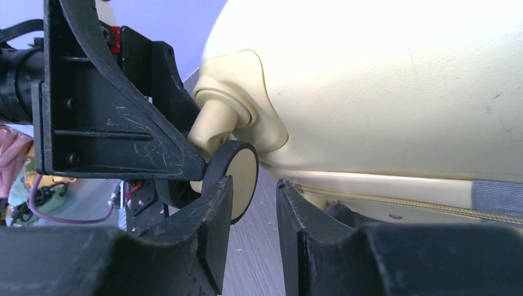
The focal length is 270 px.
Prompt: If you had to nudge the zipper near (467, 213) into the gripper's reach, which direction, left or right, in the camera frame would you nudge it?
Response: left

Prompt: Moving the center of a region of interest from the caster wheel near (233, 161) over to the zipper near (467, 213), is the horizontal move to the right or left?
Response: right

